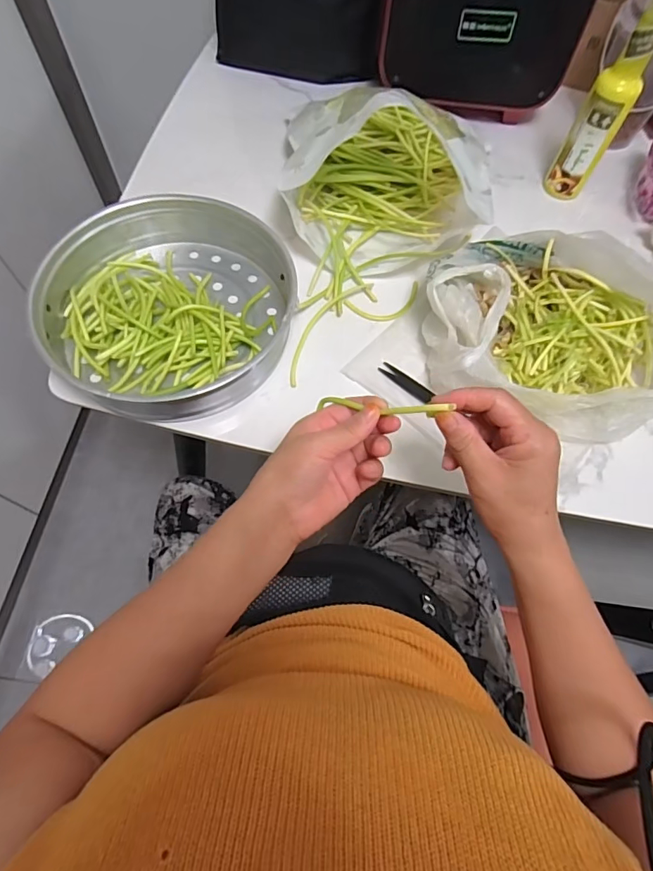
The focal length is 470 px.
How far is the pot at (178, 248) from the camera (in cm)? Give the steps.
Endpoints: (27, 304), (297, 304)
Real size ~ 29.2 cm
Size in the image = 297 - 27 = 270 px
Depth = focal length * real size / size in the image = 470 * 29.2 / 270 = 50.8 cm
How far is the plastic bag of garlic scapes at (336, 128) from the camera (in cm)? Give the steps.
Endpoints: (279, 173), (489, 173)
Real size ~ 25.2 cm
Size in the image = 489 - 279 = 210 px
Depth = focal length * real size / size in the image = 470 * 25.2 / 210 = 56.4 cm
